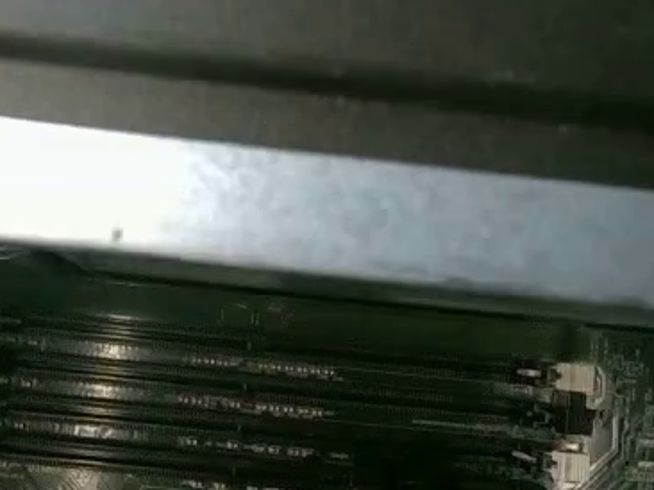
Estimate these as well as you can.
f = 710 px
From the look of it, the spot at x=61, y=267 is 185 mm from the camera.
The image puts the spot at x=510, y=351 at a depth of 185 mm.
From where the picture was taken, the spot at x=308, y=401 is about 182 mm away.
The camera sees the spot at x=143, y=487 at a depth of 179 mm.
